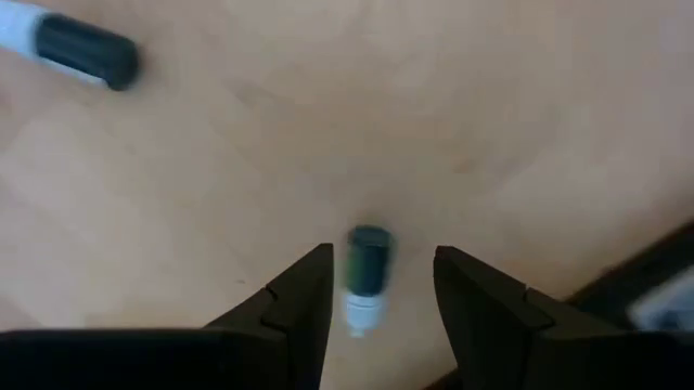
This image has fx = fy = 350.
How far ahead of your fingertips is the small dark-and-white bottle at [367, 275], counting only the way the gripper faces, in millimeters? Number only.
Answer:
33
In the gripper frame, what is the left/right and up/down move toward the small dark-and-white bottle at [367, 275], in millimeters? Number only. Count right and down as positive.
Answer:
[-3, 28]
